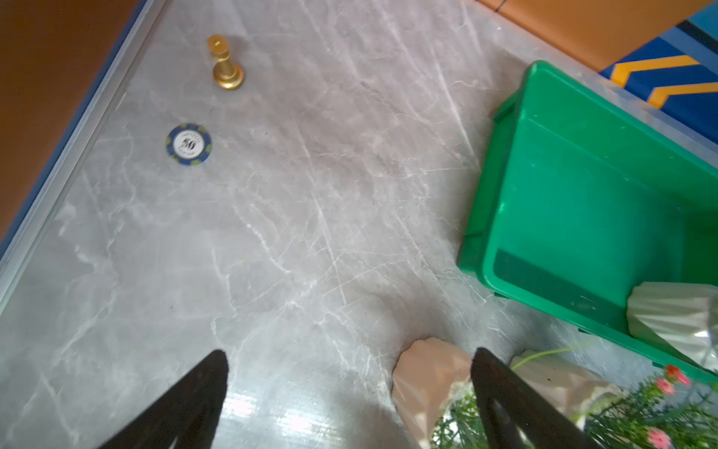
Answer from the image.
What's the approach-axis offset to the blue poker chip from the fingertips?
About 19.6 cm

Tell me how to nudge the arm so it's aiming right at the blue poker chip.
Left: 16.3 cm, up: 4.0 cm

